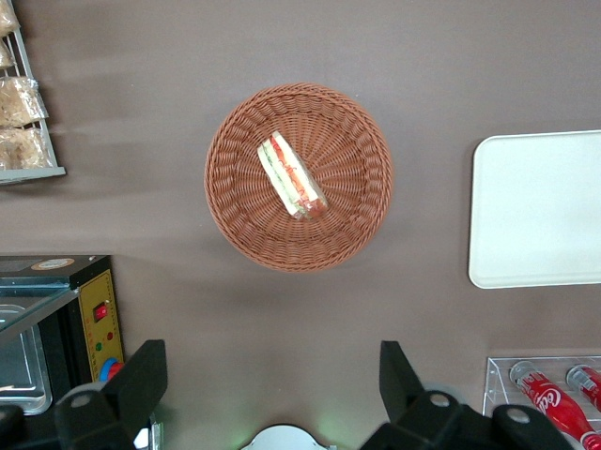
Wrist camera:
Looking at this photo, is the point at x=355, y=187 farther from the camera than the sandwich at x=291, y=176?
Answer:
Yep.
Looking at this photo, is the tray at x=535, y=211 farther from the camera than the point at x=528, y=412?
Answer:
Yep.
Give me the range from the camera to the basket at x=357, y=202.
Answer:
61.0 centimeters.
